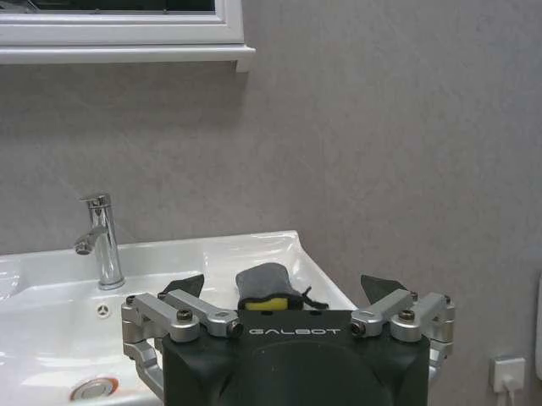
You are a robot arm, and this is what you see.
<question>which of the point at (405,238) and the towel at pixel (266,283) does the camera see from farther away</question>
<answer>point at (405,238)</answer>
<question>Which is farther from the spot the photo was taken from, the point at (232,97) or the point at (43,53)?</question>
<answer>point at (232,97)</answer>
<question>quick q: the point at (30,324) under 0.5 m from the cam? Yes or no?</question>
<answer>No.</answer>
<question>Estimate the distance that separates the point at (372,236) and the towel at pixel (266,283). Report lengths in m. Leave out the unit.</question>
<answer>0.402</answer>
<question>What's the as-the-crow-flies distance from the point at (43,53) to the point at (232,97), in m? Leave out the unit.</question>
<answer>0.352</answer>
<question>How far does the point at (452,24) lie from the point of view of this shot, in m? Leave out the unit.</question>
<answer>0.785</answer>
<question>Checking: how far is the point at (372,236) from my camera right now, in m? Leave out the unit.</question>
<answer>0.827</answer>
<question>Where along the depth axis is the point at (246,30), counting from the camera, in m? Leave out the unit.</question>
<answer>0.717</answer>
